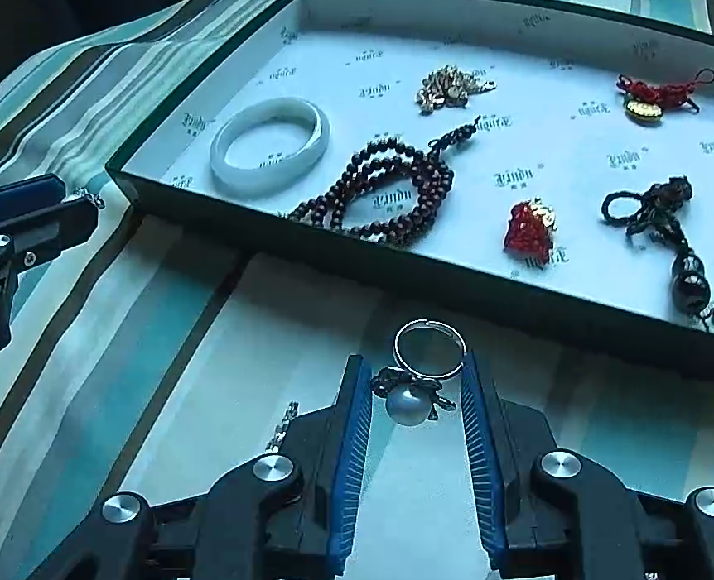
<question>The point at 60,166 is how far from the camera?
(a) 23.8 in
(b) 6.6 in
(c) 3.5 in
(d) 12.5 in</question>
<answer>(d)</answer>
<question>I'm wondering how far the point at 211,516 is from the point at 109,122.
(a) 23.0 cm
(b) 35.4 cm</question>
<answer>(b)</answer>
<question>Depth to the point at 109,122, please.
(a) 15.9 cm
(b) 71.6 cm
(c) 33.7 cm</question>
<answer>(c)</answer>
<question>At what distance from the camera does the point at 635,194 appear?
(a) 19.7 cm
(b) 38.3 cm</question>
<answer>(a)</answer>
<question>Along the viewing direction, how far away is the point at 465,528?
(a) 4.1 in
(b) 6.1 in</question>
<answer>(b)</answer>
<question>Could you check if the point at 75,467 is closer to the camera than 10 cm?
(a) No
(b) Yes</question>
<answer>(a)</answer>
